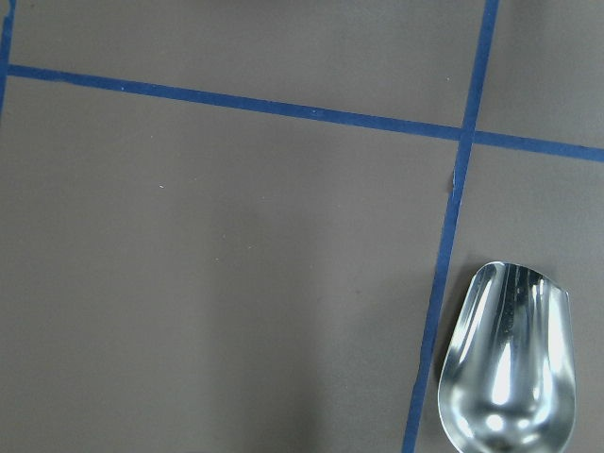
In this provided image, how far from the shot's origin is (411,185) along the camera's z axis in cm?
34.9

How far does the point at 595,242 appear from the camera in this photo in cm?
33.9

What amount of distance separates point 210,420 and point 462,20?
0.39 meters

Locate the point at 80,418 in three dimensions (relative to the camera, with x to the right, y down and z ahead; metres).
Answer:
(-0.198, 0.173, 0.388)

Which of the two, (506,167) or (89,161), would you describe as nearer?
(506,167)

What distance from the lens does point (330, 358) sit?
36.4 cm

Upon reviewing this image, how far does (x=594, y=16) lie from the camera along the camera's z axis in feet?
1.08

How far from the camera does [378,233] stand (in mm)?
354

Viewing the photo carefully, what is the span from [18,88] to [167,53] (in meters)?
0.14

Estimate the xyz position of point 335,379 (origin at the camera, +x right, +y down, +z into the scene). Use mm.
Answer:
(28, 130, 365)

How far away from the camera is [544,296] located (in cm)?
33.5

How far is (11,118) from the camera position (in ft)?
1.24

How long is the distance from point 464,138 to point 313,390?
0.24m

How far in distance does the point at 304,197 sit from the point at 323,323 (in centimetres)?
10.6

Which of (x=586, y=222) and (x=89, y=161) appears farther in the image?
(x=89, y=161)

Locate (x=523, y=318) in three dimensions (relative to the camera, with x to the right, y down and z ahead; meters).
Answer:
(0.171, 0.072, 0.336)

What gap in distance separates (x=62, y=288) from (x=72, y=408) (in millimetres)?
109

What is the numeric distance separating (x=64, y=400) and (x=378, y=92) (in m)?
0.38

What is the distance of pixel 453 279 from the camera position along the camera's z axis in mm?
350

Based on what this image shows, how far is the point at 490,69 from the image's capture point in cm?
33.9
